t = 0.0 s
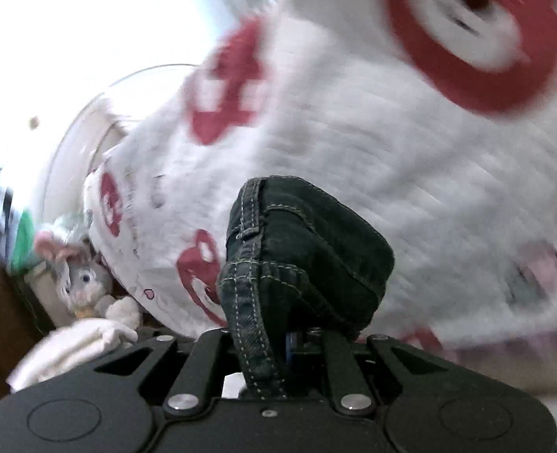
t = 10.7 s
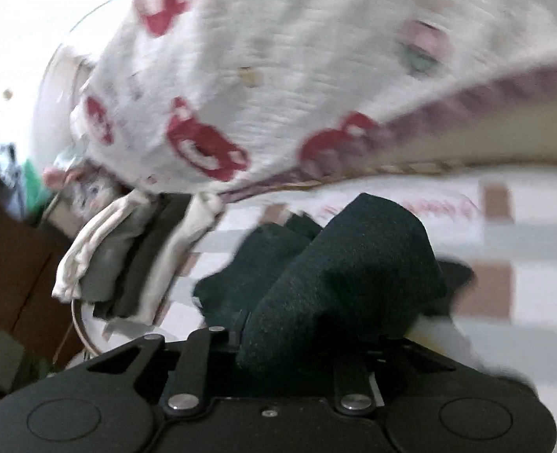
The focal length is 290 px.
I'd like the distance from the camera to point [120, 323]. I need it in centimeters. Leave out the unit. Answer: 66.4
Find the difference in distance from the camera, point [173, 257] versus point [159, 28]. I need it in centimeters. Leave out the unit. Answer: 20.8
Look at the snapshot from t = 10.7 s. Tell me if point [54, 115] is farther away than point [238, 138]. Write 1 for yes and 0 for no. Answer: 1
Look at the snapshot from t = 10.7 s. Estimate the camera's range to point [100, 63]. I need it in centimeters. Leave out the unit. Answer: 61.6
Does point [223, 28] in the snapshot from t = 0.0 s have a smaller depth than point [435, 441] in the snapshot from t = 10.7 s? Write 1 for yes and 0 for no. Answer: 0
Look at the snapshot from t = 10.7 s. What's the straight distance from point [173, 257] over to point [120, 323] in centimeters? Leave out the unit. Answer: 25.7
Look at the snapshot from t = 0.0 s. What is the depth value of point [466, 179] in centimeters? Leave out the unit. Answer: 22.2
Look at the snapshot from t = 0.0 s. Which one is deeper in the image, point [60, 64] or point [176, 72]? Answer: point [176, 72]
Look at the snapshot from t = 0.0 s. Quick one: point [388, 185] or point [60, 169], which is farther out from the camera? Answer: point [60, 169]
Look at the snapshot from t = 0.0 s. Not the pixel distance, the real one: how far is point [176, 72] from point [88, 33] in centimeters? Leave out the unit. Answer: 64.2
